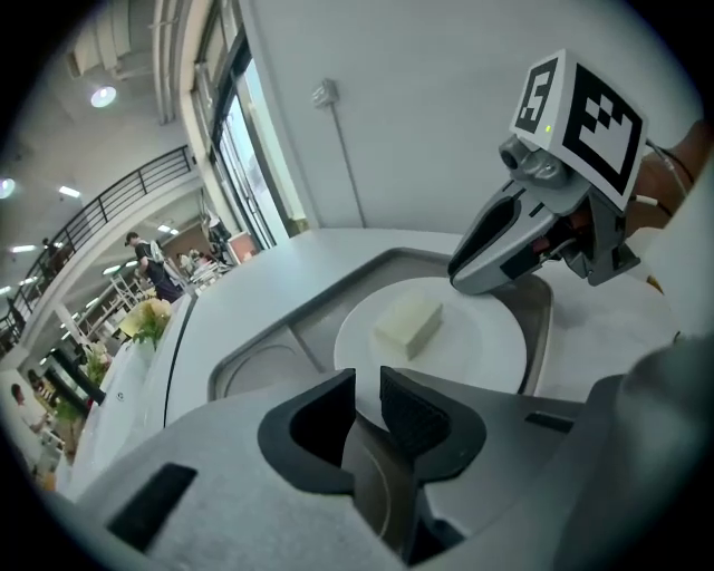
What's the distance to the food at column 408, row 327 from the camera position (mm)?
131

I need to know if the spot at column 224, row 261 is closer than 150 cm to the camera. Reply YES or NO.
NO.

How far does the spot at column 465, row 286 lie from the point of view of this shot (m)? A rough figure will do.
0.14

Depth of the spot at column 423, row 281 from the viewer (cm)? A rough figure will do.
17

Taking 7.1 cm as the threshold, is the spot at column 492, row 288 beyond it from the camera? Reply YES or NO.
YES.

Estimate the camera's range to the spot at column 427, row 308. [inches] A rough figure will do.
5

